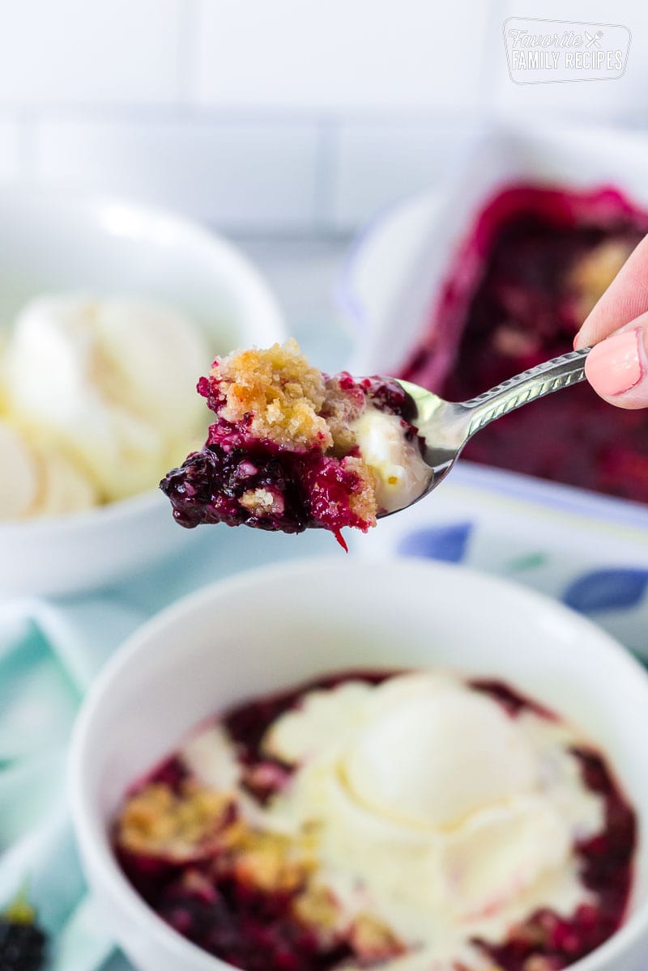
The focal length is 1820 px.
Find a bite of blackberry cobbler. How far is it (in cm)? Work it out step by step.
Location: (298, 447)
Edge pixels: (168, 472), (417, 443)
Apparent size = sqrt((417 - 168)**2 + (472 - 443)**2) = 251 px
Physical size ~ 5.6 cm
Depth = focal length * physical size / apparent size = 1820 * 5.6 / 251 = 40.6 cm
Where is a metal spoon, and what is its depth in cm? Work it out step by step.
Location: (482, 409)
Edge pixels: (404, 506), (589, 351)
Apparent size = sqrt((589 - 404)**2 + (506 - 351)**2) = 241 px
Physical size ~ 5.6 cm
Depth = focal length * physical size / apparent size = 1820 * 5.6 / 241 = 42.3 cm
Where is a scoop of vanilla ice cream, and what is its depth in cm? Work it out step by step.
Location: (433, 804)
Edge pixels: (267, 734), (585, 892)
Apparent size = sqrt((585 - 267)**2 + (892 - 734)**2) = 355 px
Physical size ~ 9.6 cm
Depth = focal length * physical size / apparent size = 1820 * 9.6 / 355 = 49.2 cm
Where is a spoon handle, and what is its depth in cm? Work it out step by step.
Location: (526, 388)
Edge pixels: (469, 417), (590, 349)
Apparent size = sqrt((590 - 469)**2 + (417 - 349)**2) = 139 px
Physical size ~ 3.2 cm
Depth = focal length * physical size / apparent size = 1820 * 3.2 / 139 = 41.9 cm
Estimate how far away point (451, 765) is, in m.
0.496
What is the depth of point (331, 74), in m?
0.730
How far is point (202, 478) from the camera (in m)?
0.400
